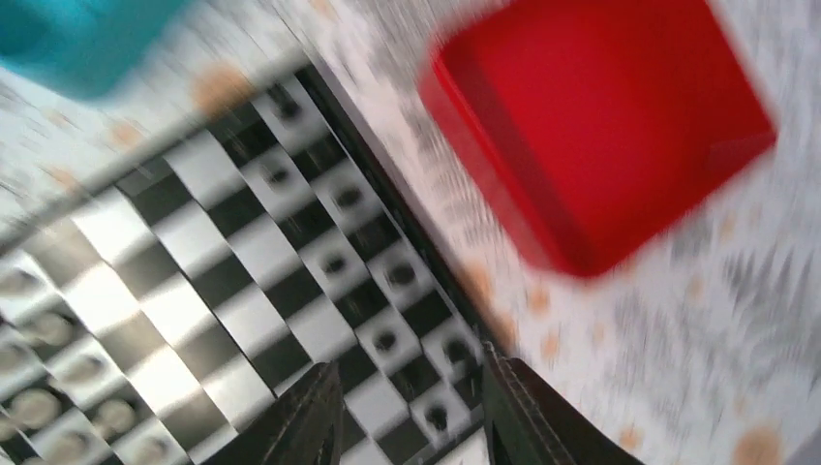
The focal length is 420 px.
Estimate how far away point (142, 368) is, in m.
0.260
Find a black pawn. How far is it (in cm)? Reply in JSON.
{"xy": [437, 414], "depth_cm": 29.2}
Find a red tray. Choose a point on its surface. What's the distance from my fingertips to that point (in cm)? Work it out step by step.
Where the fingertips would meet: pixel (420, 384), depth ≈ 9.5 cm
Red tray: pixel (591, 102), depth ≈ 32.9 cm
Forward = object depth − fingertip depth = 32.9 − 9.5 = 23.4 cm
Right of the fingertips ≈ 14.0 cm
Down from the fingertips ≈ -14.0 cm
Total distance = √(forward² + right² + down²) = √(23.4² + 14.0² + (-14.0)²) = 30.7 cm
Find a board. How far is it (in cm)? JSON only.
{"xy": [243, 266], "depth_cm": 27.1}
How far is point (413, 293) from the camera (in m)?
0.290
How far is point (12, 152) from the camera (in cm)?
26.4
